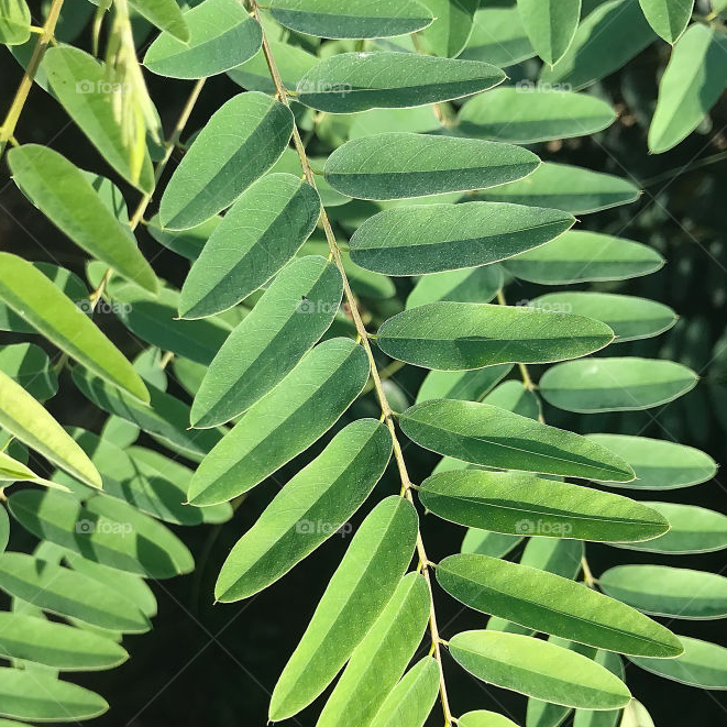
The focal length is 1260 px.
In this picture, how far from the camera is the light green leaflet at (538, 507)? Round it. Roughly 22 centimeters.
